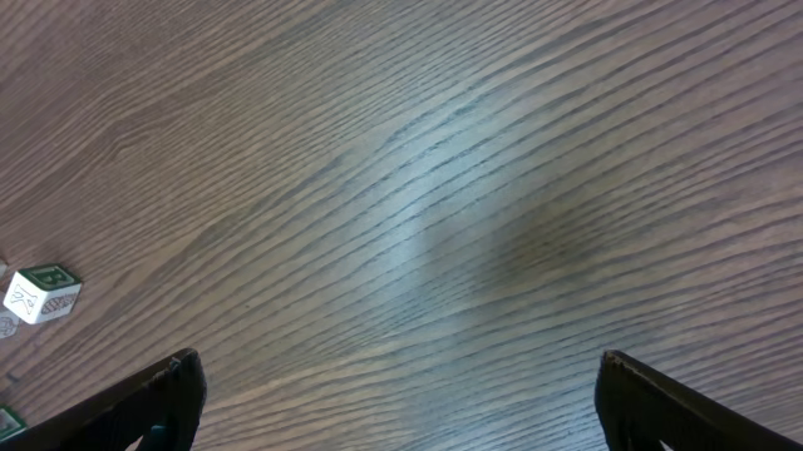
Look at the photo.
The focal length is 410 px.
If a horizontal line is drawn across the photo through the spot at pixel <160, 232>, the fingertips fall below it.
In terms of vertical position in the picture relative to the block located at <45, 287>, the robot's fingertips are further down.
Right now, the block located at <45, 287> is 33 cm from the gripper tips.
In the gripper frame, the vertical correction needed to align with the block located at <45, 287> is 9 cm down.
